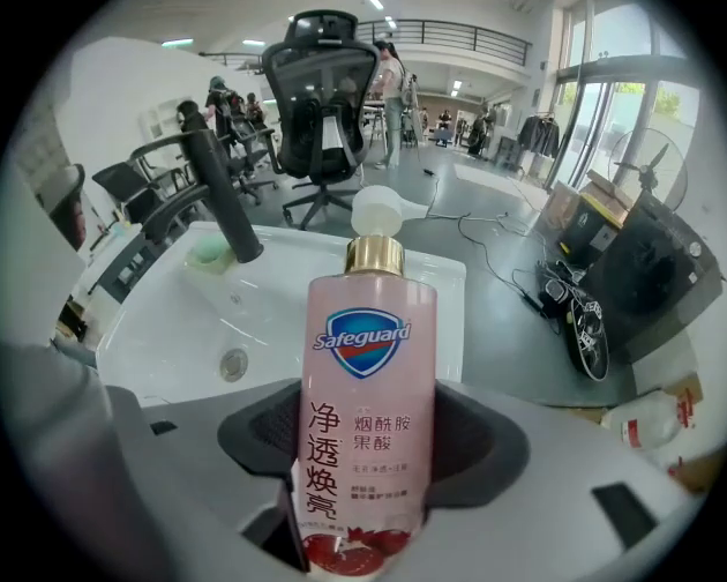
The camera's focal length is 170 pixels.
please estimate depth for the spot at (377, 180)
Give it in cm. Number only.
181.1
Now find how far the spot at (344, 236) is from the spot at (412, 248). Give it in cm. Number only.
44.2
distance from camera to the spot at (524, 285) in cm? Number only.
86.9
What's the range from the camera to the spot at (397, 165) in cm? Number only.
227.2
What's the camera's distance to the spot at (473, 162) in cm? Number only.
303.8
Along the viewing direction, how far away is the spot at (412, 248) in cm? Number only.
103.5
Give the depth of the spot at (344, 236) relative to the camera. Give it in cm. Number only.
110.2
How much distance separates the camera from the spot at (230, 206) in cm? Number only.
17.7
